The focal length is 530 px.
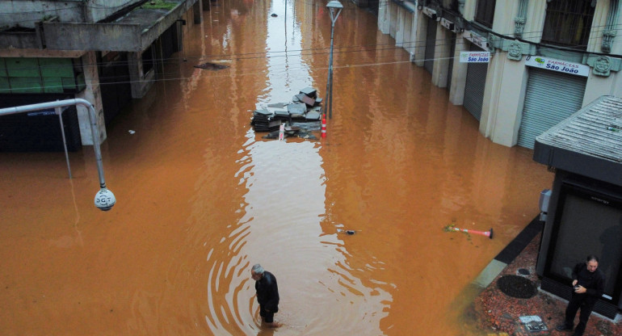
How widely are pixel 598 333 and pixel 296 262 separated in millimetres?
6227

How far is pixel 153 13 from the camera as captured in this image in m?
19.7

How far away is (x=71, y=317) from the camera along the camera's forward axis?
10.3 m

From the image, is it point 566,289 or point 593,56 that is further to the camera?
point 593,56

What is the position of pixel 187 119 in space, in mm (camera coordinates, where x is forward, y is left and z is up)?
(21594, 5039, 1986)

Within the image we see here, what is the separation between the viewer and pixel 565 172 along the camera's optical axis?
10.3 meters

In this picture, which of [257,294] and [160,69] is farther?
[160,69]

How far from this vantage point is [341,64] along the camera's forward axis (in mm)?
32031

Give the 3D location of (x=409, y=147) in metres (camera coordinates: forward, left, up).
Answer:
(19.08, -3.52, 0.74)

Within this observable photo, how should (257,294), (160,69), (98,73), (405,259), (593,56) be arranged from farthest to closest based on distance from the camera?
(160,69)
(98,73)
(593,56)
(405,259)
(257,294)

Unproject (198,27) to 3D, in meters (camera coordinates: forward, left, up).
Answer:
(42.72, 9.06, 11.27)

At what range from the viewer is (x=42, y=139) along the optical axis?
58.2ft

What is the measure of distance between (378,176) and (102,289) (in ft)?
29.1

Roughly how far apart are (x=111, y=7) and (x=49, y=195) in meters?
7.39

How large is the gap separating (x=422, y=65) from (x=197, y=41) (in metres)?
16.0

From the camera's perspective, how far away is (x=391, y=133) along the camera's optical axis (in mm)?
20406

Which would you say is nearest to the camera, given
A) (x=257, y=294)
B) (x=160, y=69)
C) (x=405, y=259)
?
(x=257, y=294)

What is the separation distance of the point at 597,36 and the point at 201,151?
42.6ft

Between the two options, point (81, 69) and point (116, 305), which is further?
point (81, 69)

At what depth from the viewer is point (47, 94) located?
1719cm

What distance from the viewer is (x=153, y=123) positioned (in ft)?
69.1

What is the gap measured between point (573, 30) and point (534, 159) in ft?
27.8

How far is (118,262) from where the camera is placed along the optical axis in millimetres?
12102
